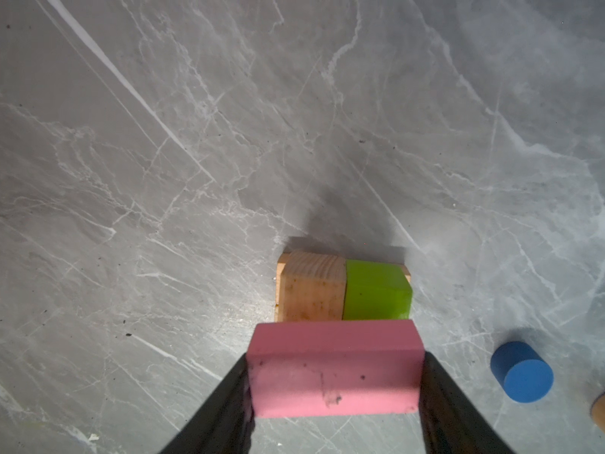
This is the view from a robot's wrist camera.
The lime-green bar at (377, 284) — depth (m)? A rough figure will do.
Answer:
approximately 0.11 meters
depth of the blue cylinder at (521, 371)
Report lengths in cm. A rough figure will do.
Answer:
approximately 15 centimeters
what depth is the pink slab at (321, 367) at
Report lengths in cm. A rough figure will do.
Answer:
approximately 9 centimeters
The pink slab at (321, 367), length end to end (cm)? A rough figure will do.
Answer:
approximately 6 centimeters
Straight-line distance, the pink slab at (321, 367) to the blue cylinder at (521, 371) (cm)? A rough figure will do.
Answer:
approximately 14 centimeters
